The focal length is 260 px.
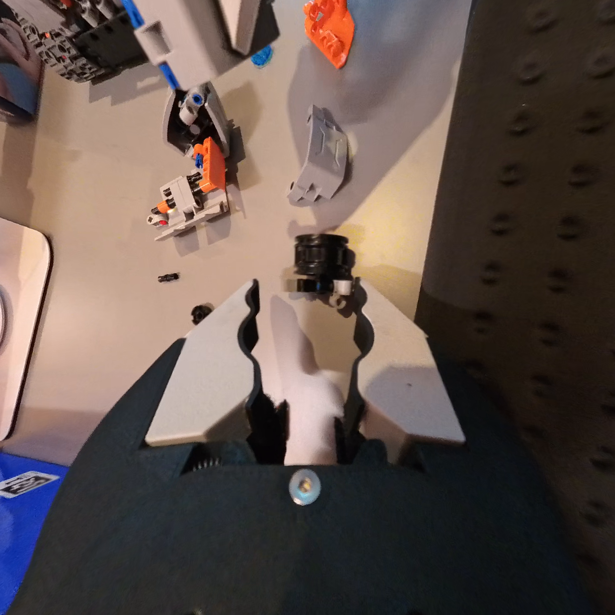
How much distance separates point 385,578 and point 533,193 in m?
0.14

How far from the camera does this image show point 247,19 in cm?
7.3

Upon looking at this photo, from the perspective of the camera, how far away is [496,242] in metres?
0.11

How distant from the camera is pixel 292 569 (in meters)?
0.04

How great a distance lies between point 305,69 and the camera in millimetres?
170

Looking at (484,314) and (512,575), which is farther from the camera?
(484,314)

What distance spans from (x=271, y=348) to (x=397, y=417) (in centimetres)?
11.6

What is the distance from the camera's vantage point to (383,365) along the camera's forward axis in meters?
0.08

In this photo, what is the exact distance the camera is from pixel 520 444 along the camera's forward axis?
6.0 centimetres

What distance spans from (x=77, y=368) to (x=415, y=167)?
31.8 cm

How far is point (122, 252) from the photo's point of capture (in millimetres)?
222

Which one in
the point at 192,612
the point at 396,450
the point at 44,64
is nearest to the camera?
the point at 192,612

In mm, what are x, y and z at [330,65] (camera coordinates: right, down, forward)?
(15, -153, 164)

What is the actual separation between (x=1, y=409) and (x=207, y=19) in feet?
1.30

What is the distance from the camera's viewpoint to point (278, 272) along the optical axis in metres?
0.17

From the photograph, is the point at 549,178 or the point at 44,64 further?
the point at 44,64

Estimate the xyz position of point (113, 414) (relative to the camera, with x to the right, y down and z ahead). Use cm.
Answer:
(-5.0, 2.8, 6.6)

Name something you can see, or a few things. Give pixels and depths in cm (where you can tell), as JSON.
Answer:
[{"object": "small black pin", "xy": [168, 276], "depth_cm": 19.8}, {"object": "grey-and-orange block assembly", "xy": [193, 189], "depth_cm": 18.3}, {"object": "black round stud", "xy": [199, 312]}, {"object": "table", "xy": [100, 299], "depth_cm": 23.0}, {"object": "curved grey panel", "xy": [321, 159], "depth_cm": 14.3}]
